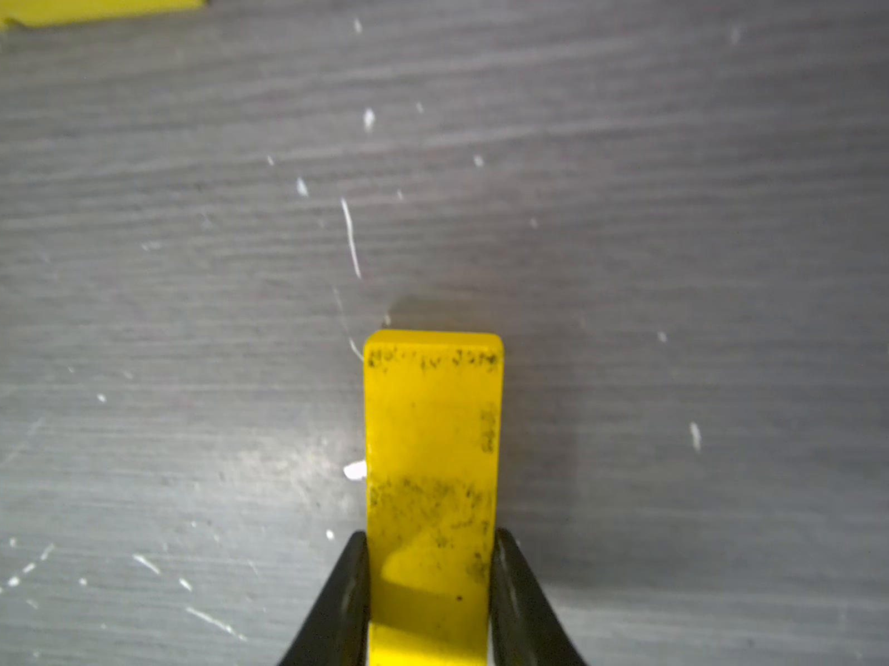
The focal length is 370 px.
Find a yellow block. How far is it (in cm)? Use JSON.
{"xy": [433, 376], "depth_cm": 7.8}
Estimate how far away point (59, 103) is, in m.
0.092
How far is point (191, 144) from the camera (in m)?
0.090
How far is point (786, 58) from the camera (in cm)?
7.2
